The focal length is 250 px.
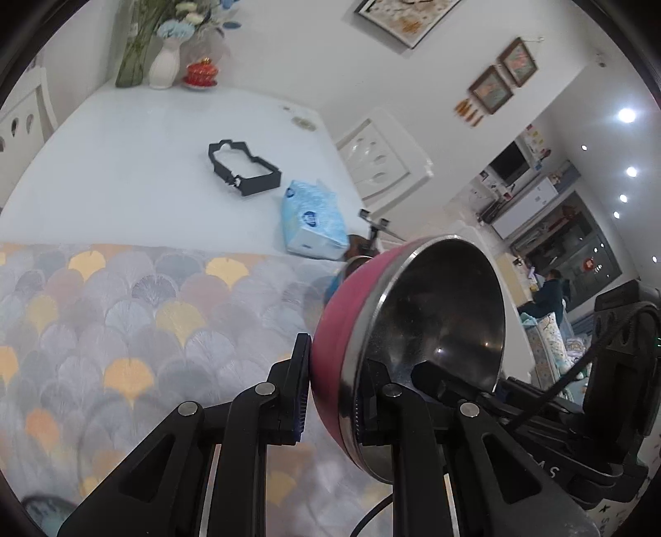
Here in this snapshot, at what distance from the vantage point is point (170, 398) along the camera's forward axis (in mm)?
198

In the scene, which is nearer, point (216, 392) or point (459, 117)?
point (216, 392)

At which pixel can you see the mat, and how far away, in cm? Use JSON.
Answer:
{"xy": [124, 310], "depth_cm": 21.1}

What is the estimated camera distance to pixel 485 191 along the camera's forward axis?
11.832 feet

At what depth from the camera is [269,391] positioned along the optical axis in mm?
74

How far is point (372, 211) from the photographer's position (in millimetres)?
637

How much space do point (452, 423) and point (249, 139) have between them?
24.20 inches

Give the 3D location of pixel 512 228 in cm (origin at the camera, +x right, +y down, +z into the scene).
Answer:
(380.8, -96.7, 416.1)

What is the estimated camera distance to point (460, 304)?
13.9cm

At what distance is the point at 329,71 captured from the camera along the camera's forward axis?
666mm

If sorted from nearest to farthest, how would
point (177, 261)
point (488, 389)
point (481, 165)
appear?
point (488, 389)
point (177, 261)
point (481, 165)

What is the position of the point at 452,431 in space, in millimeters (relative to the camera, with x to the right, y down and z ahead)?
(39, 49, 62)

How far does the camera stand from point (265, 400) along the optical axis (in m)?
0.070

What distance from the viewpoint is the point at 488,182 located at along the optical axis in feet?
11.285

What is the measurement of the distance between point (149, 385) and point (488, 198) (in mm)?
4941

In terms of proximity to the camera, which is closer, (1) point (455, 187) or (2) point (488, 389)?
(2) point (488, 389)

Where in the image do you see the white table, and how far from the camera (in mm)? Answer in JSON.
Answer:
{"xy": [124, 165], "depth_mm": 302}

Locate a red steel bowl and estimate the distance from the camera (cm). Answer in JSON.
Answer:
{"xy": [413, 331], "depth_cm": 15.3}

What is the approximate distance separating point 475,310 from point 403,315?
0.046 metres

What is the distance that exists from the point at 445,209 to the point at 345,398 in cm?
377.3
